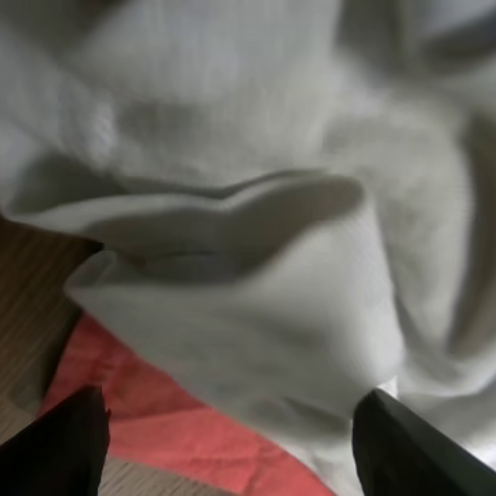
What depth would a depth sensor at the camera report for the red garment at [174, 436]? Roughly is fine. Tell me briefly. The red garment sits 13 centimetres from the camera.
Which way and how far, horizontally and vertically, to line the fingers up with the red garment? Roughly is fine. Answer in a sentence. In the plane at right angles to the fingers, the tool must move to align with the red garment by 2 centimetres to the left and 3 centimetres down.
